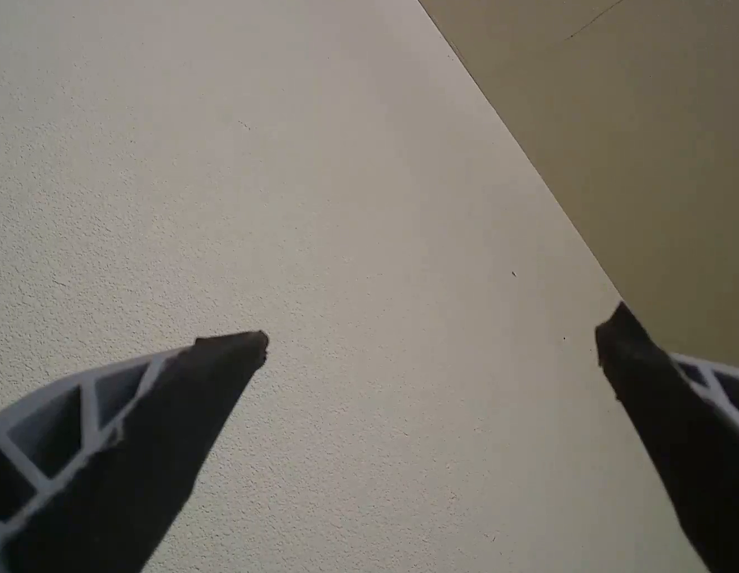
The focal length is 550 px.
1. dist the surface at x=86, y=339 to the surface at x=693, y=218, in m?
1.80 m
2. dist the surface at x=82, y=61 to the surface at x=186, y=78, in m?
0.15 m
3. dist the surface at x=657, y=250 to the surface at x=523, y=181, in m?
0.56 m
4. Quick one: depth of the surface at x=674, y=545, in m?
1.22 m
5. From where the camera stands, is the surface at x=523, y=181 or the surface at x=86, y=339 closer?
the surface at x=86, y=339
